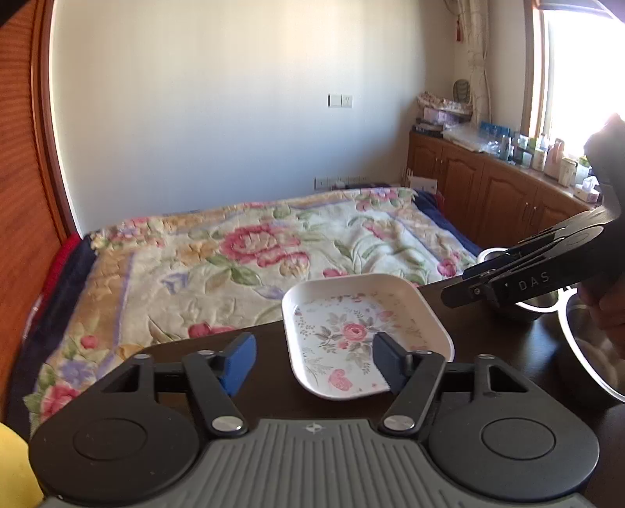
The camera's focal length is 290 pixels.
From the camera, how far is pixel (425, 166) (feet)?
Approx. 5.9 ft
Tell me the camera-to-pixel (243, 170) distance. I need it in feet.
Approx. 5.5 ft
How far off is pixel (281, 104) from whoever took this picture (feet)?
Approx. 5.0 ft
